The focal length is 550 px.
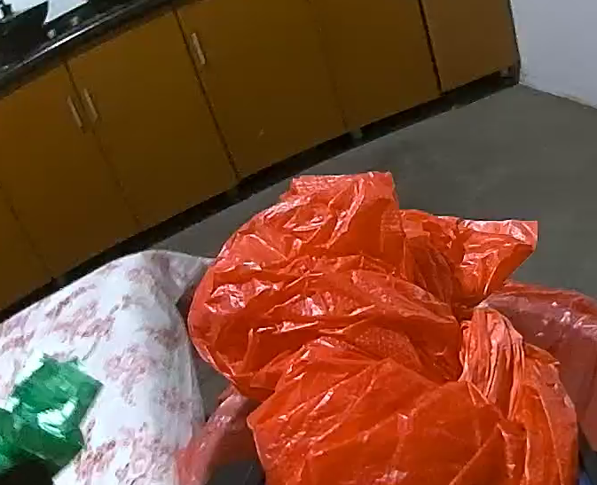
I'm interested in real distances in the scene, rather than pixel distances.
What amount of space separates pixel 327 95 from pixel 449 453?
1.81 meters

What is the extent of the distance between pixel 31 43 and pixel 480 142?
1.60 meters

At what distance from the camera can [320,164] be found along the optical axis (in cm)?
191.9

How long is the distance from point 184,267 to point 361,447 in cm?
55.4

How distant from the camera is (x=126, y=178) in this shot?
173.4cm

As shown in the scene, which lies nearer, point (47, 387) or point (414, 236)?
point (414, 236)

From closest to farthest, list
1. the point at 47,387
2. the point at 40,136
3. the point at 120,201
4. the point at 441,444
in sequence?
the point at 441,444, the point at 47,387, the point at 40,136, the point at 120,201

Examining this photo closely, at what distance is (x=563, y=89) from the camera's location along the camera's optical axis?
1.77 metres

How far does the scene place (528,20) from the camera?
1.77 meters

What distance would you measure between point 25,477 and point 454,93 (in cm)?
213.3

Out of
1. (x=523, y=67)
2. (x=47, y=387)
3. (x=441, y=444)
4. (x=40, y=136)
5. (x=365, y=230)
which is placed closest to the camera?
(x=441, y=444)

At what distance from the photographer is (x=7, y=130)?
5.083ft

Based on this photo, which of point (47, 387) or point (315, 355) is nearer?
point (315, 355)

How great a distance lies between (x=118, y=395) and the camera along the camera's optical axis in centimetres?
39.4

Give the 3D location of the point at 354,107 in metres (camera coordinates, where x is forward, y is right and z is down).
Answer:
(1.864, 0.183, -0.469)

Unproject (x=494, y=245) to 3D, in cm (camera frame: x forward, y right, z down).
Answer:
(13.7, 5.1, 0.0)

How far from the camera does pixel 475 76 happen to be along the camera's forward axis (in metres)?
1.93

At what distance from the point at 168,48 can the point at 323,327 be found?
1675 millimetres

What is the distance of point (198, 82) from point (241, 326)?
5.494ft

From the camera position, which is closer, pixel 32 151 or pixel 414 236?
pixel 414 236

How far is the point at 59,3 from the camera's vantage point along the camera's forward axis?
1.89 meters

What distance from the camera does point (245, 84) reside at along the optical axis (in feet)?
5.65

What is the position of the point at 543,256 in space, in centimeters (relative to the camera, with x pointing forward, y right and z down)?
(111.8, 53.5, 2.8)
